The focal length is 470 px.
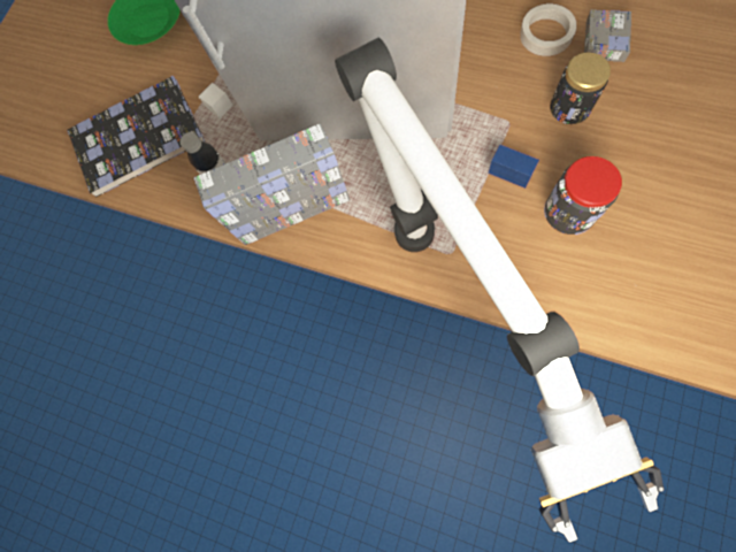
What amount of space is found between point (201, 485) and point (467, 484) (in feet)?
3.07

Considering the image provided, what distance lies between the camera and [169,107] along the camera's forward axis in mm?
945

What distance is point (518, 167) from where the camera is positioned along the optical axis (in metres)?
0.80

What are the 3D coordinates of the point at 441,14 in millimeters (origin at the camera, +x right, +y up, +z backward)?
(94, 336, -600)

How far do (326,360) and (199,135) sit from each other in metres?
1.03

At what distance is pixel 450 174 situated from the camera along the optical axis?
0.54 metres

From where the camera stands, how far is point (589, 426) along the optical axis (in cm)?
50.7

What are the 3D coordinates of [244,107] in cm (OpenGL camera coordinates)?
(-21.6, 29.4, -81.5)

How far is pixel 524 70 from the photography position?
900mm

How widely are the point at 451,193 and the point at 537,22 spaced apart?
24.13 inches

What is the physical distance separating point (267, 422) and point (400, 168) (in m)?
1.32

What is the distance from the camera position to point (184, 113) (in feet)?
3.08

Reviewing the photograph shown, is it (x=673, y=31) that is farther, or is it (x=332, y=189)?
(x=673, y=31)

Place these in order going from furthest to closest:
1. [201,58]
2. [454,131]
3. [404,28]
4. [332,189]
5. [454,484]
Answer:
[454,484]
[201,58]
[454,131]
[332,189]
[404,28]

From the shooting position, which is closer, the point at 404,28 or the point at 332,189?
the point at 404,28

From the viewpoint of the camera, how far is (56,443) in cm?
177.0

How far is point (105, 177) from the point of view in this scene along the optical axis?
917 millimetres

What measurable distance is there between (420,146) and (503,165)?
1.021ft

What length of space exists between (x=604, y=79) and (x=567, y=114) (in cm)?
8.4

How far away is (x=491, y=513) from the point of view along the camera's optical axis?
154.7 centimetres

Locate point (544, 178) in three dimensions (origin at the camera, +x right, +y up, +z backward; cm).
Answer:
(31.6, 17.4, -83.7)

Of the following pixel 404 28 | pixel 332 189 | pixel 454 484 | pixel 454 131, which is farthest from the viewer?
pixel 454 484

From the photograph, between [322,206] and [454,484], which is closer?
[322,206]
